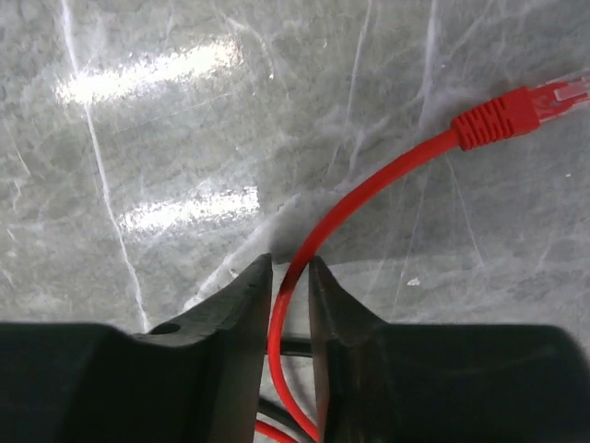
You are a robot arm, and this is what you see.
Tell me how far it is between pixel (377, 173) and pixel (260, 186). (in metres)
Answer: The actual distance between pixel (377, 173) and pixel (260, 186) is close to 0.044 metres.
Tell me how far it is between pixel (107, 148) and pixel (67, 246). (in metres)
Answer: The actual distance between pixel (107, 148) and pixel (67, 246) is close to 0.056 metres.
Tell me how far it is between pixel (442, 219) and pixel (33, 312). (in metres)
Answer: The actual distance between pixel (442, 219) and pixel (33, 312) is close to 0.200 metres.
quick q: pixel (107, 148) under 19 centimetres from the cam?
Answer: yes
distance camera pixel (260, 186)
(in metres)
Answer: The range from the camera to pixel (260, 186) is 0.139 metres.
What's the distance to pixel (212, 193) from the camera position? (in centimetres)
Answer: The depth of pixel (212, 193) is 14.2 centimetres.
